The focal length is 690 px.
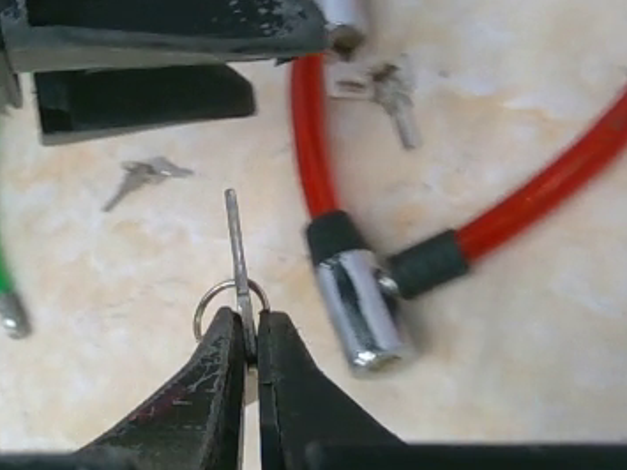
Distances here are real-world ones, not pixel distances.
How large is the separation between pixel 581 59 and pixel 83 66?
17.1 centimetres

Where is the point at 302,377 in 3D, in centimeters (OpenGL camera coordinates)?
(-0.2, -2.1, -10.3)

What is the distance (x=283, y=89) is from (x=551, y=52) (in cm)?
11.9

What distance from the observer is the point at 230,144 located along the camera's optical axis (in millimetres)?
326

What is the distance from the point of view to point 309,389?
0.321 ft

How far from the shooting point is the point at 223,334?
4.85 inches

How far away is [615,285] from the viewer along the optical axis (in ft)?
0.71

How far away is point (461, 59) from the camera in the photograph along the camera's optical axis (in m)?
0.27

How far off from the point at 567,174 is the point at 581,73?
40 millimetres

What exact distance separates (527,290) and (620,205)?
0.04m

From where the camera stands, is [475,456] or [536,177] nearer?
[475,456]

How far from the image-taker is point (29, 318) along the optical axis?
0.37 metres

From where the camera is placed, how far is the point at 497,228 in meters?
0.23

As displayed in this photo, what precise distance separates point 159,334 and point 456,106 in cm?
16.4

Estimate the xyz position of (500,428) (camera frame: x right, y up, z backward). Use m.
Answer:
(0.059, -0.061, -0.223)

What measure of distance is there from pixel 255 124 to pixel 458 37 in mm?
99

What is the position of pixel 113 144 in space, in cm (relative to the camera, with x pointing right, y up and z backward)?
(-11.0, 5.0, -37.5)

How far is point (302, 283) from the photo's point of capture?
28.1 centimetres

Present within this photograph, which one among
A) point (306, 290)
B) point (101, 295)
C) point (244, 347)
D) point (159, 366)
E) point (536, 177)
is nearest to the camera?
point (244, 347)

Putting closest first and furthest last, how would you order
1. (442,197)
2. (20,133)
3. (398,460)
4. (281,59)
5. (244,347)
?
(398,460) < (244,347) < (281,59) < (442,197) < (20,133)

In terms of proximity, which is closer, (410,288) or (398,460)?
(398,460)

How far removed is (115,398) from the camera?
320 mm

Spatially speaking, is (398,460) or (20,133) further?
(20,133)
